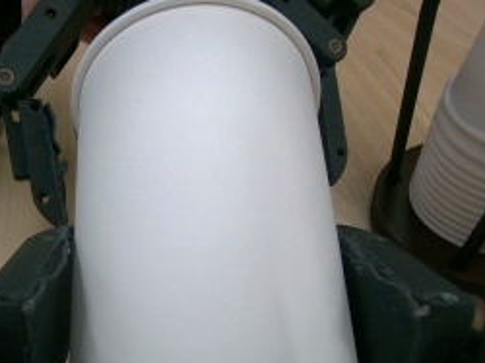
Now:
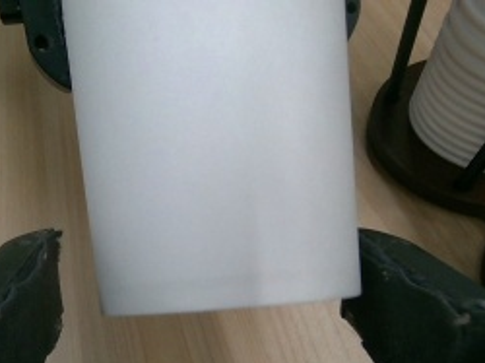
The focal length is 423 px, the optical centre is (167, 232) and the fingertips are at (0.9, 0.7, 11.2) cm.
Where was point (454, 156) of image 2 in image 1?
[451, 236]
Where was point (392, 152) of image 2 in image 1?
[394, 229]
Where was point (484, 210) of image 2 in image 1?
[481, 289]
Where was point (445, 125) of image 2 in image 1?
[440, 209]
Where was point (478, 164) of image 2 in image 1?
[473, 243]
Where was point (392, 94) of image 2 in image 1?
[394, 175]
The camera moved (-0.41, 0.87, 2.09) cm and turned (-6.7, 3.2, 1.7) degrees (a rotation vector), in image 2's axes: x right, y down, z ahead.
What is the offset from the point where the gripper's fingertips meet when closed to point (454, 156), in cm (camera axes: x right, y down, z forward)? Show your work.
Same point in image 1: (451, 236)
Lens distortion: small
Without the rotation = (451, 236) rotated by (6.7, -3.2, -1.7) degrees = (419, 179)
Shift in x = 419 - 454 = -35 px
Pixels from centre = 419 - 167 = 252 px
Depth = (focal length * move right - pixels from centre * move ahead) / shift = (423 * (-0.41) - 252 * 2.09) / (-35) = (-173.43 - 526.68) / (-35) = -700.11 / (-35) = 20.0 cm
Right of the camera = (x - centre x) * depth / focal length = (454 - 167) * 20.0 / 423 = 13.6 cm
Down from the camera = (y - centre y) * depth / focal length = (156 - 232) * 20.0 / 423 = -3.6 cm
Offset = (right, down, depth) - fingertips = (13.6, -3.6, 20.0) - (0.9, 0.7, 11.2) = (12.7, -4.3, 8.8) cm
Is that point where the fingertips would close? no
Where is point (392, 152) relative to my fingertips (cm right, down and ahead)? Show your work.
Same point in image 1: (394, 229)
Lens distortion: small
Without the rotation = (394, 229) rotated by (6.7, -3.2, -1.7) degrees = (365, 174)
Shift in x = 365 - 392 = -27 px
Pixels from centre = 365 - 167 = 198 px
Depth = (focal length * move right - pixels from centre * move ahead) / shift = (423 * (-0.41) - 198 * 2.09) / (-27) = (-173.43 - 413.82) / (-27) = -587.25 / (-27) = 21.8 cm
Right of the camera = (x - centre x) * depth / focal length = (392 - 167) * 21.8 / 423 = 11.6 cm
Down from the camera = (y - centre y) * depth / focal length = (152 - 232) * 21.8 / 423 = -4.1 cm
Offset = (right, down, depth) - fingertips = (11.6, -4.1, 21.8) - (0.9, 0.7, 11.2) = (10.7, -4.8, 10.6) cm
Is that point where the fingertips would close? no
